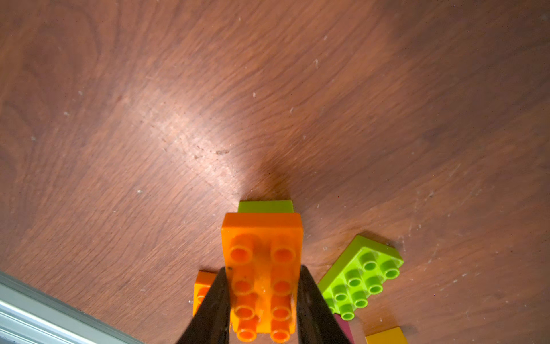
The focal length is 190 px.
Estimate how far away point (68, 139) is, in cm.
10.2
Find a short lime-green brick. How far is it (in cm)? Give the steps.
Position in the image: (265, 206)
Edges: (238, 206), (293, 206)
Size in the image = 293 - 238 = 55 px
True size ~ 3.1 cm
Distance from the camera = focal length * true size / size in the image = 190 * 3.1 / 55 = 10.7 cm
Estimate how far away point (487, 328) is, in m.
0.170
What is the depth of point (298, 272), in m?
0.083
